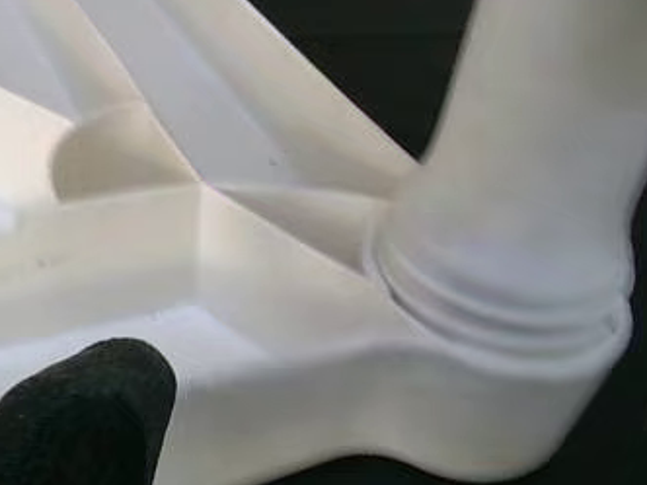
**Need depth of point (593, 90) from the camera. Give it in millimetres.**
Approximately 130 mm.

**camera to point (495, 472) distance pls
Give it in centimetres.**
Looks like 18.1 cm.

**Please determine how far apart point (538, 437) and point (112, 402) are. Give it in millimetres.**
Best guess: 120 mm.

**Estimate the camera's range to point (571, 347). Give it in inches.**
It's 6.3 in away.

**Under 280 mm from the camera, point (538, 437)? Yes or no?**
yes

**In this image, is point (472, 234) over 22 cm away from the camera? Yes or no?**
no

